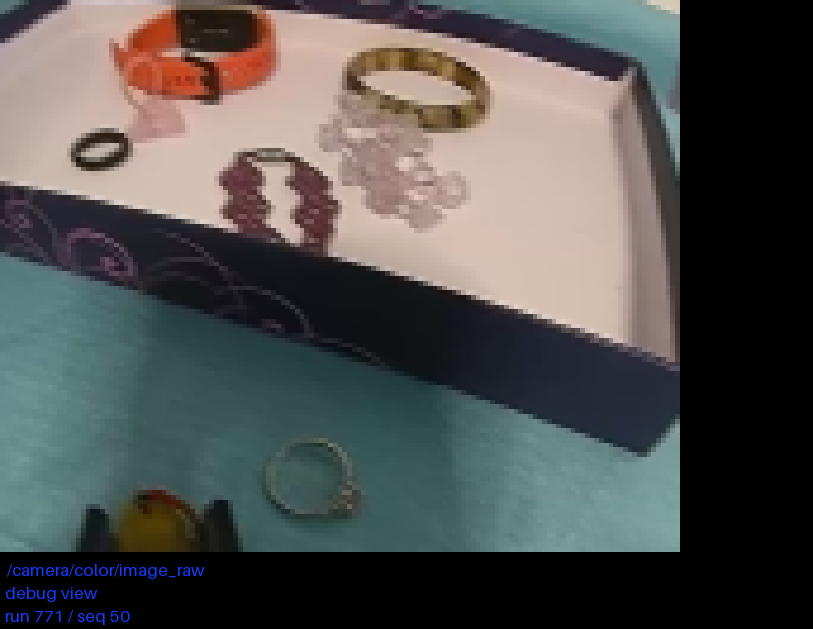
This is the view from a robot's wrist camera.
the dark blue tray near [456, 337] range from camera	14 cm
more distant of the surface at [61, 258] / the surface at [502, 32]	the surface at [502, 32]
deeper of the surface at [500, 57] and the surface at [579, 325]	the surface at [500, 57]
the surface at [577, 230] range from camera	21 cm
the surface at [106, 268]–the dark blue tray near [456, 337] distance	10 cm
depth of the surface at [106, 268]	17 cm
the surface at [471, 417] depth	15 cm
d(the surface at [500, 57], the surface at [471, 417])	19 cm
